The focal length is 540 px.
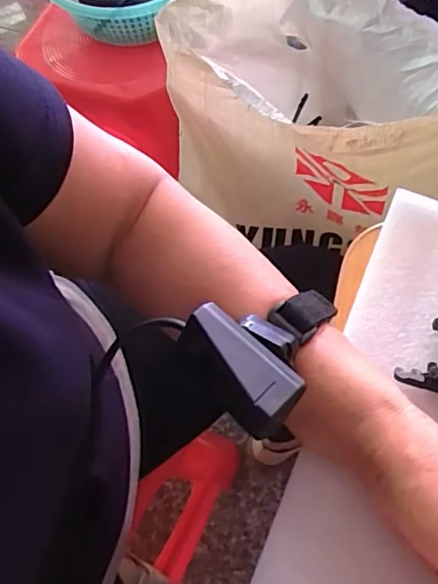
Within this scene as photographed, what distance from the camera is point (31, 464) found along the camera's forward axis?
0.257 m

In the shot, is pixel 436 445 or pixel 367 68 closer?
pixel 436 445

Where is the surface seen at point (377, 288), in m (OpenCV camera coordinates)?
(0.108, -0.003, 0.364)

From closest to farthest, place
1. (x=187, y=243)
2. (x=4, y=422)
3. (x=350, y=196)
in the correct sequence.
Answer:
1. (x=4, y=422)
2. (x=187, y=243)
3. (x=350, y=196)

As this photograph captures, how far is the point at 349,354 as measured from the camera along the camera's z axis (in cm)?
30.7

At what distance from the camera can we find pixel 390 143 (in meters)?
0.507

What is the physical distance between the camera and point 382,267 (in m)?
0.368

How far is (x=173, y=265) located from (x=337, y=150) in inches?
10.42

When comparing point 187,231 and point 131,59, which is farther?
point 131,59

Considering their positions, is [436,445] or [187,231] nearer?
[436,445]

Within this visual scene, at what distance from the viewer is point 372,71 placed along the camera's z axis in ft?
2.230

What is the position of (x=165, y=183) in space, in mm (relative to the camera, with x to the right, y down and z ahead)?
(-35, -73, 358)

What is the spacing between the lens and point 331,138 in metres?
0.503

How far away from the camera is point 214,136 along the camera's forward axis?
0.647 m

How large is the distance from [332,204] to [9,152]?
468 millimetres

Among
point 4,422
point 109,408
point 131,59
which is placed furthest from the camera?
point 131,59

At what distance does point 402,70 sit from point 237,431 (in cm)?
69.9

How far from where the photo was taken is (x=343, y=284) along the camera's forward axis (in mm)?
386

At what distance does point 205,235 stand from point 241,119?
312mm

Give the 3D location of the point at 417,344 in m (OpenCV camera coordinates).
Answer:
(0.129, 0.033, 0.348)

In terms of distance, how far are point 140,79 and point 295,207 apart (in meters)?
0.314

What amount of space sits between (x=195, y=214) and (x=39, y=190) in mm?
104

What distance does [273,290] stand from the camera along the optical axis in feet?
1.070
